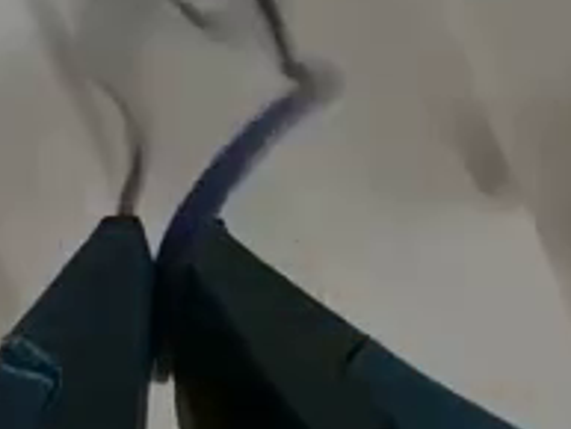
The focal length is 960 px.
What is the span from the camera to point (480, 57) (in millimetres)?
236

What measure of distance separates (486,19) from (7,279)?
0.428 ft

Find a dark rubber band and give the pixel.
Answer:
(241,146)

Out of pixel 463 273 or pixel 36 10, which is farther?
pixel 463 273

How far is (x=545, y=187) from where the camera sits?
9.61 inches

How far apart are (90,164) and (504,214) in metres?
0.099

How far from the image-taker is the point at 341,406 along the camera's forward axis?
0.069 m

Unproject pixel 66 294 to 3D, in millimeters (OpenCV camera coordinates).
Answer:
(-19, 7, 82)

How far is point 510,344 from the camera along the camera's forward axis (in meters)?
0.251

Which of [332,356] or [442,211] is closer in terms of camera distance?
[332,356]

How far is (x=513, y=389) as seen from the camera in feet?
0.833

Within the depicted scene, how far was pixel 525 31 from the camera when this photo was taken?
9.28 inches

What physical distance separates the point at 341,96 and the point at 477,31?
0.034 m

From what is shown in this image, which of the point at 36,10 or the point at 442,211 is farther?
the point at 442,211

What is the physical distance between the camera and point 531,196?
244mm

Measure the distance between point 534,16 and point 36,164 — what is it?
12.2 cm

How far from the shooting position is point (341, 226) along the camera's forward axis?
0.241 meters

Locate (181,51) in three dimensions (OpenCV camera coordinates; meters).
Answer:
(-0.025, -0.039, 0.228)
